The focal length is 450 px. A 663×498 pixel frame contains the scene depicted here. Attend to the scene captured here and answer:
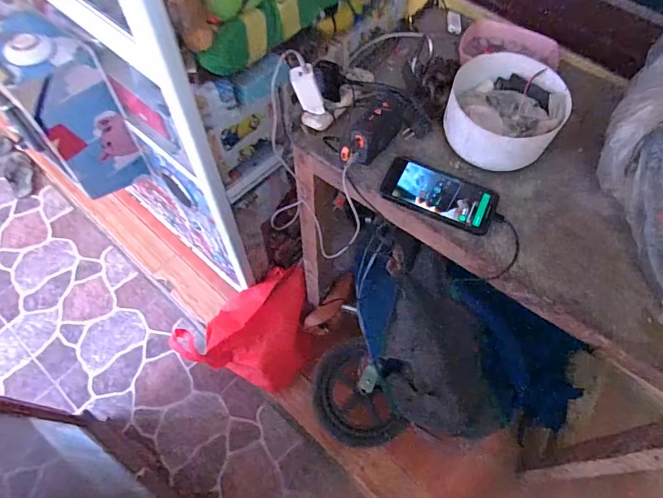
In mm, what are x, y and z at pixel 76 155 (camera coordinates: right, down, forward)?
(-493, -180, 896)

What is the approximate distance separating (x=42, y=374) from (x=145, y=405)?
0.319m

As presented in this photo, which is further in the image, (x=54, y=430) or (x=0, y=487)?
(x=54, y=430)

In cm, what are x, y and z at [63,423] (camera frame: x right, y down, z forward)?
(-62.1, 40.4, 107.6)

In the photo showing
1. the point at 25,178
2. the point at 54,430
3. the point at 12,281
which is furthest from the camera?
the point at 25,178

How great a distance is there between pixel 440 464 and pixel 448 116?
0.926 m

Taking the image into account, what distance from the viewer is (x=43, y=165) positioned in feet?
5.865

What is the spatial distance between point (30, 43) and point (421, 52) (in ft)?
2.208

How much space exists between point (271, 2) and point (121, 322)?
114.1cm

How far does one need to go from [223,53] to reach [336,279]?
66.0 cm

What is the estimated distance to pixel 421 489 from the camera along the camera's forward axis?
1168mm

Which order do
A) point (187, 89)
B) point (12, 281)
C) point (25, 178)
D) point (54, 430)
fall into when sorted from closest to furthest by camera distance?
point (187, 89)
point (54, 430)
point (12, 281)
point (25, 178)

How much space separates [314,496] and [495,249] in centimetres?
102.3

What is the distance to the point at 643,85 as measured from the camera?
0.592 m

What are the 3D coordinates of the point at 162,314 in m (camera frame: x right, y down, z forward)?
(-0.540, 0.211, 1.469)

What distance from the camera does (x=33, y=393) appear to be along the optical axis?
1.364m

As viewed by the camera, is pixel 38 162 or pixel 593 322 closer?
pixel 593 322

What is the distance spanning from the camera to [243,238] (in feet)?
3.430

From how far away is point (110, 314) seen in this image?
149.2 centimetres

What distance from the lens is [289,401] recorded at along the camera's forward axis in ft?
4.342

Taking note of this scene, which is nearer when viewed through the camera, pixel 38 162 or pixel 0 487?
pixel 0 487

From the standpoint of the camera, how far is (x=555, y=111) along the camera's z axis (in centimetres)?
62.7

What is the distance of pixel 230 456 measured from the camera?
132.2cm
